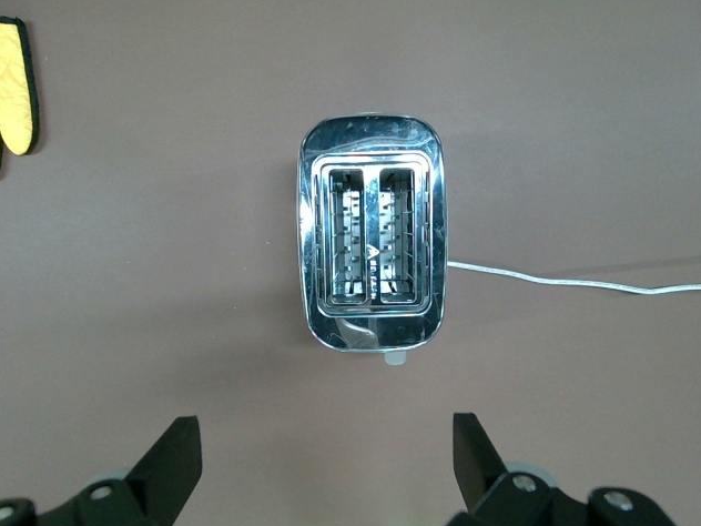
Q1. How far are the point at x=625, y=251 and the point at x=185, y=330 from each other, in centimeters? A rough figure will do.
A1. 66 centimeters

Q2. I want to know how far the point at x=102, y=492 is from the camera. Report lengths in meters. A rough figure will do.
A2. 0.10 meters

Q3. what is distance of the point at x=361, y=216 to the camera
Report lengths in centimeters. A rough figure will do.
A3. 45 centimeters

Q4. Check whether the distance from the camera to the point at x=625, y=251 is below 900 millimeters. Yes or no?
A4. yes

